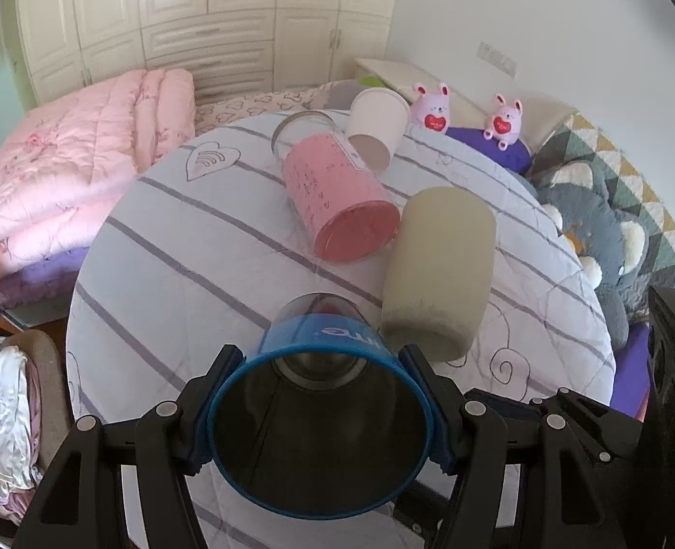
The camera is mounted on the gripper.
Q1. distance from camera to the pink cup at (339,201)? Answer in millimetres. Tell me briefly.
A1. Maybe 181 mm.

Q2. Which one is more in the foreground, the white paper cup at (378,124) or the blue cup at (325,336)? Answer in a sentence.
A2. The blue cup is nearer.

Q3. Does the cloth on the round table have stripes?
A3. Yes, it does.

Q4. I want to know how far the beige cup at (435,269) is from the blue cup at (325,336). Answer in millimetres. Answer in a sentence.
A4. I get 102 mm.

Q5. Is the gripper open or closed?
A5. The gripper is closed around a blue cup, with its jaws held apart by it.

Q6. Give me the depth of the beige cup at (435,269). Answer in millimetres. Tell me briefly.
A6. Somewhere near 161 mm.

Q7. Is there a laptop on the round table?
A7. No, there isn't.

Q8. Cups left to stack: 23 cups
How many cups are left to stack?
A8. There are 23 cups left to stack.

